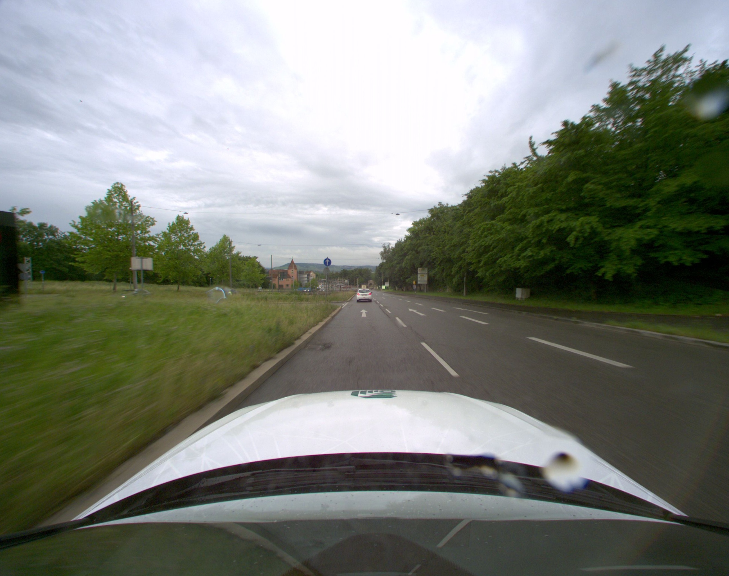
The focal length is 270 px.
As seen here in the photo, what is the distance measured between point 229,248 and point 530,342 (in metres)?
65.2

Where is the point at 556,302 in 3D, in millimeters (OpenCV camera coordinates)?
(11956, 1015, 17447)

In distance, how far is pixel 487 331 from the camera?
9.15 m

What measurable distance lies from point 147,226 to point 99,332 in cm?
4338

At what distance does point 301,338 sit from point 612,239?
14.3 m

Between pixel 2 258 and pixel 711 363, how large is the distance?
16.3m

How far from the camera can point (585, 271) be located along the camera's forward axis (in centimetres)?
1632

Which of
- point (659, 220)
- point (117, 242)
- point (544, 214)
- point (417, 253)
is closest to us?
point (659, 220)

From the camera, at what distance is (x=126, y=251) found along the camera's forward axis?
34.2 m

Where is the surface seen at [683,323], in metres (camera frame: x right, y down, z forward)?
(8.78, 1.03, 7.63)

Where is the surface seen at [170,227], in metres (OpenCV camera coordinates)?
(-33.30, -9.74, 45.69)

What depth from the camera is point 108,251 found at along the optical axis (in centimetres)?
3472

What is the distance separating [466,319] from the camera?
12.4 m

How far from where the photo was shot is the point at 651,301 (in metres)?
12.6

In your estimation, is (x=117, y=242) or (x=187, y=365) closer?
(x=187, y=365)

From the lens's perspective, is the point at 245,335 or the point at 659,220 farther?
the point at 659,220

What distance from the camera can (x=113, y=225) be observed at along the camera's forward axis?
32817 millimetres

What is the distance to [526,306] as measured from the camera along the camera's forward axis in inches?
649

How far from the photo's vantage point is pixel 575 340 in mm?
7192

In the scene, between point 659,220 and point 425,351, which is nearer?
point 425,351

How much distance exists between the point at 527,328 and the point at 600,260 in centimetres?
875

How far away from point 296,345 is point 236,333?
140cm

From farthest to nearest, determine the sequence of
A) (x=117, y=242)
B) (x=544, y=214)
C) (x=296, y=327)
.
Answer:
(x=117, y=242)
(x=544, y=214)
(x=296, y=327)
